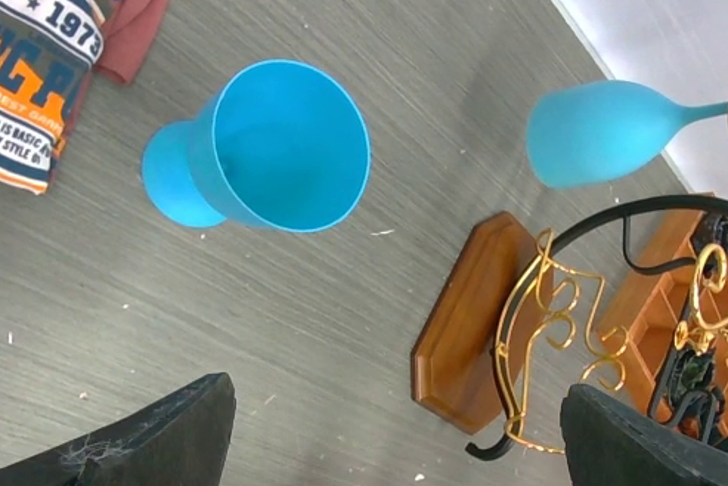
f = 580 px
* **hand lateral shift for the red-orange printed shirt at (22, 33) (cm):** left: 21.5
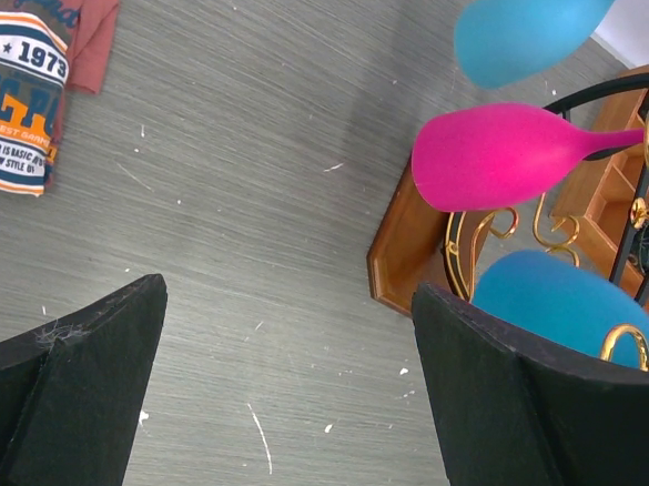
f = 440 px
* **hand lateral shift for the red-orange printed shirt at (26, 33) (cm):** left: 19.0
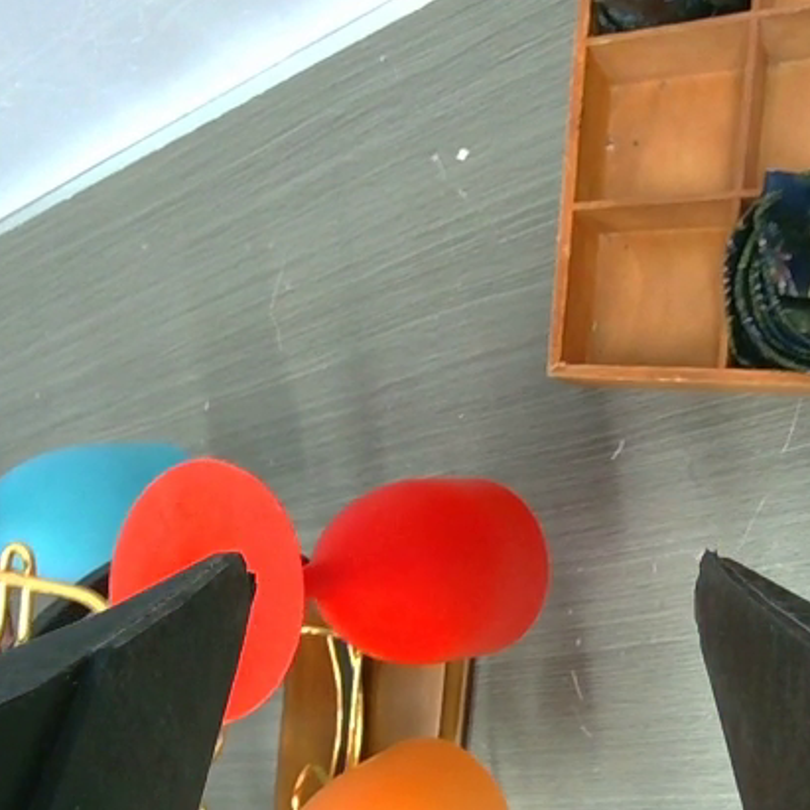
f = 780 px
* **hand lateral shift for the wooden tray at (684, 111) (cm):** right: 11.2
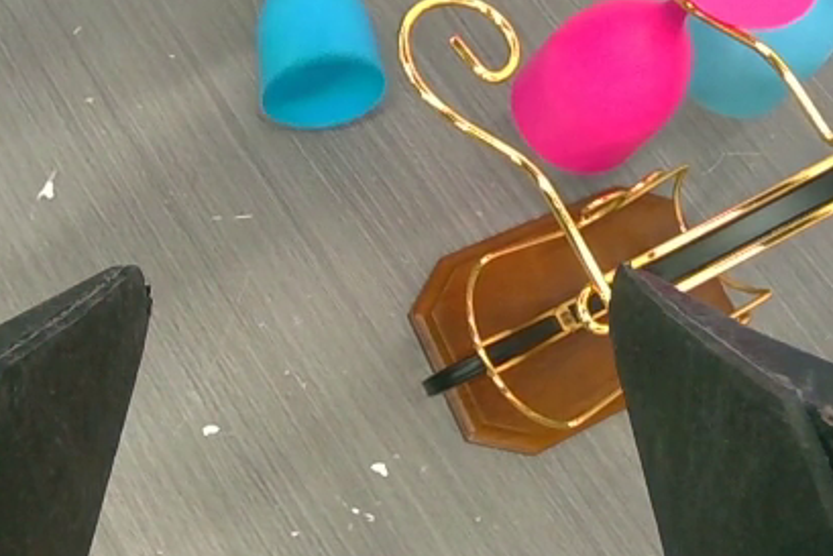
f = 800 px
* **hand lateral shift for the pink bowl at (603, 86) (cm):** right: 11.0
